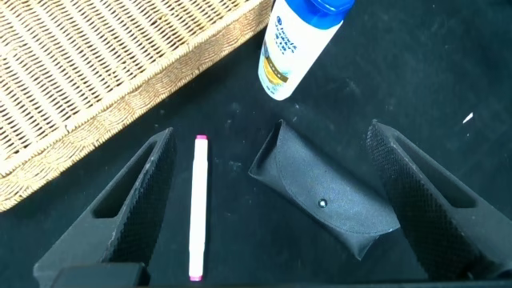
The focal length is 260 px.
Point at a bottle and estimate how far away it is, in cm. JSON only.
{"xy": [306, 20], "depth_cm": 17.8}
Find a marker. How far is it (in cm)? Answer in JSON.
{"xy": [200, 170], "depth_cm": 28.6}
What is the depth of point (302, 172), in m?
0.27
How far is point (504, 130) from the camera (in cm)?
35.0
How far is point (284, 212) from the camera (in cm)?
29.6
